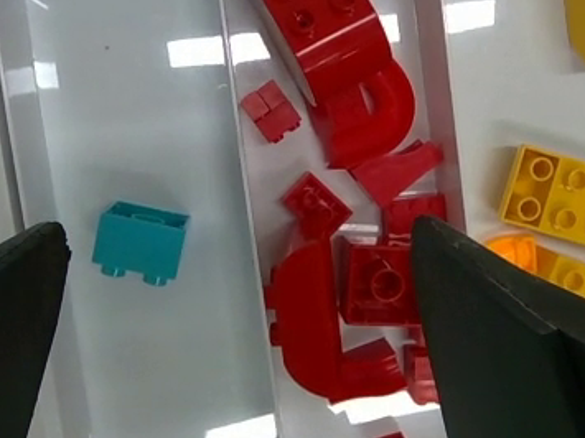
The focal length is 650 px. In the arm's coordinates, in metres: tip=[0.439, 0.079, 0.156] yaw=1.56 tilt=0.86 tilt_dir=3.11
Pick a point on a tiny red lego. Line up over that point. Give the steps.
Tiny red lego: pixel (266, 104)
Spot straight below the gripper: (240, 191)
Error right in the picture ≈ 0.010 m
Error up in the picture ≈ 0.034 m
Picture right, in the arm's axes = (cos(yaw), sin(yaw)) = (cos(1.56), sin(1.56)) = (0.011, 1.000)
Picture up, in the arm's axes = (-sin(yaw), cos(yaw)) = (-1.000, 0.011)
Move = error right · picture right + error up · picture up = 0.010 · (0.011, 1.000) + 0.034 · (-1.000, 0.011) = (-0.034, 0.010) m
Goal = tip + move = (0.439, 0.079) + (-0.034, 0.010) = (0.405, 0.089) m
Distance to move = √((-0.034)² + 0.010²) = 0.035 m
Lined up to begin with (within 0.02 m)? 0.035 ≥ 0.02, so no
